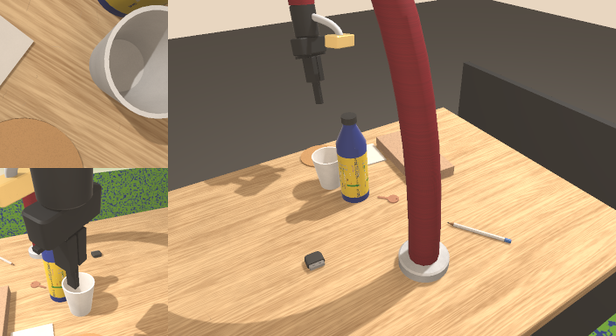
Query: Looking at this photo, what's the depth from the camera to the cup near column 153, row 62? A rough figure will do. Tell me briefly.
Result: About 11 inches.
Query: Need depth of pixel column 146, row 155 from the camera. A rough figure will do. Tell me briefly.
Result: Roughly 12 inches.
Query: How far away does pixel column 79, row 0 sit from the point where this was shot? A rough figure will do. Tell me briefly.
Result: 11 inches or so.
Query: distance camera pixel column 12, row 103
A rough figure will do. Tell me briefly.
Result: About 11 inches.
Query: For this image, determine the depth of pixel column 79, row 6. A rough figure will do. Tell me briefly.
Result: The depth is 11 inches.
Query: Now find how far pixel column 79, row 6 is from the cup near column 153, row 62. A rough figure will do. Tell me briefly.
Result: About 3 inches.
